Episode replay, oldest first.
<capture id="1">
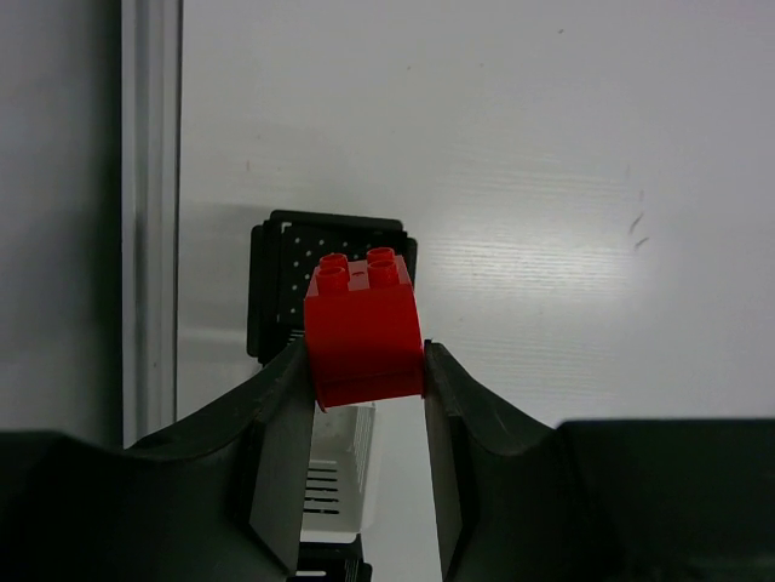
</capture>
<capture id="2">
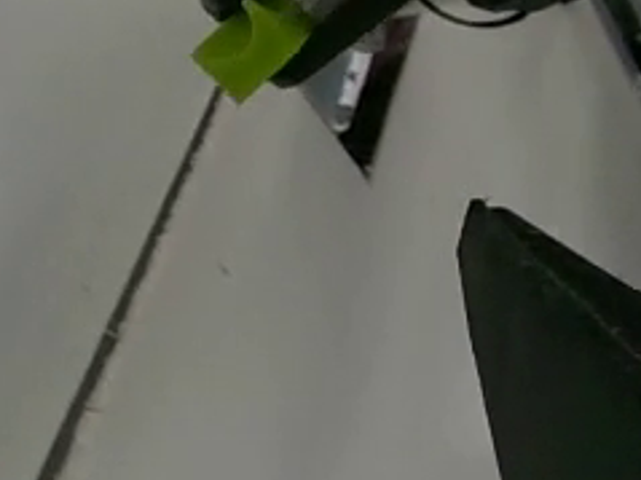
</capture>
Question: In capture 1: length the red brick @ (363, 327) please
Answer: 4.7 cm

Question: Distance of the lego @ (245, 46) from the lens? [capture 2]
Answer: 18.7 cm

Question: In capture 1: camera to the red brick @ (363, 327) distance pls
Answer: 13.7 cm

